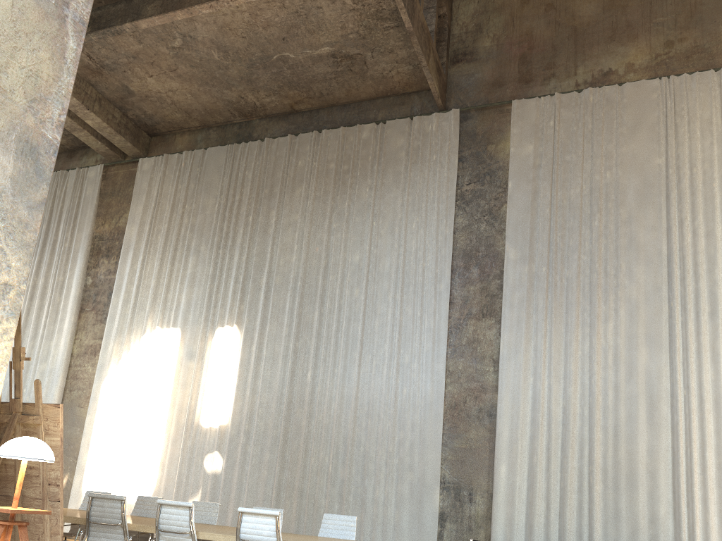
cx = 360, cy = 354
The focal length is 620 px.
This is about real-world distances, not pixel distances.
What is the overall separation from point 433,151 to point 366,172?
54.0 inches

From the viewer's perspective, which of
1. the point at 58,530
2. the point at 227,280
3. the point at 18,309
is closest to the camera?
the point at 18,309

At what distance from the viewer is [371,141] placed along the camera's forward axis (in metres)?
12.4

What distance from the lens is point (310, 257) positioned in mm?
12234

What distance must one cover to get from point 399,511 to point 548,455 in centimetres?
258

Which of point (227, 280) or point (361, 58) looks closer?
point (361, 58)

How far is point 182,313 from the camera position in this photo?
12953 mm

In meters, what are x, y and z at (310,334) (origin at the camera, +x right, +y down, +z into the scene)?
(-0.96, -0.38, 11.74)

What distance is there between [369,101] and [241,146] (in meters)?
2.97

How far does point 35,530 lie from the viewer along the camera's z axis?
366 cm

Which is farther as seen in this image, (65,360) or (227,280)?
(65,360)

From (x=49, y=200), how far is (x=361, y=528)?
450 inches

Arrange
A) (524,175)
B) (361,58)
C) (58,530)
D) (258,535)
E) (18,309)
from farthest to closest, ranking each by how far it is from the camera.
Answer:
(361,58) → (524,175) → (258,535) → (58,530) → (18,309)

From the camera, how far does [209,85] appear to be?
12896 millimetres

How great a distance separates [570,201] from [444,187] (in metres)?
2.28

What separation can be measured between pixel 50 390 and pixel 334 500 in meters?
7.34

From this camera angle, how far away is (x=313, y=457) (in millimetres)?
11004

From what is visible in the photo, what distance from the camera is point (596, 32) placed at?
11.4 meters

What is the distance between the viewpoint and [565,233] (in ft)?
34.4

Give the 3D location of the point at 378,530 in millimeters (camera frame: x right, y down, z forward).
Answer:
(298, 2926, 10259)

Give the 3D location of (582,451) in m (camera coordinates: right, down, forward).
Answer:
(3.38, 1.48, 9.47)

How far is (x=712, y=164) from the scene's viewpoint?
9.86m
